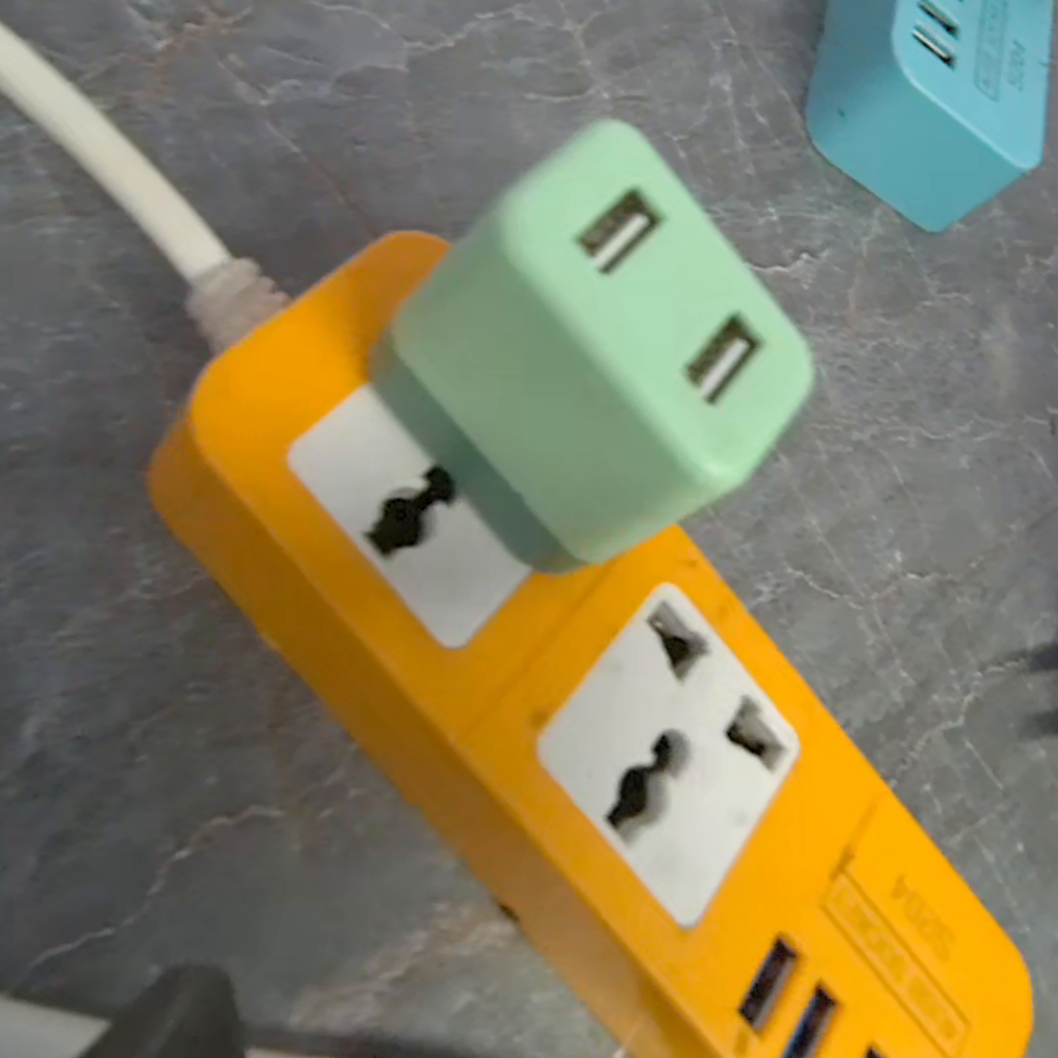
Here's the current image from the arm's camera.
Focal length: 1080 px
To find the green plug in the image after spotting the blue power strip, should I look left or right? Answer: left
Starting at the blue power strip in the picture, which horizontal direction leads toward the green plug, right or left? Answer: left
When painting this scene from back to front, would the blue power strip be painted before the green plug? Answer: yes
In a camera coordinate system whose z axis points into the scene, would the blue power strip sit at a lower z than the green plug? Answer: no
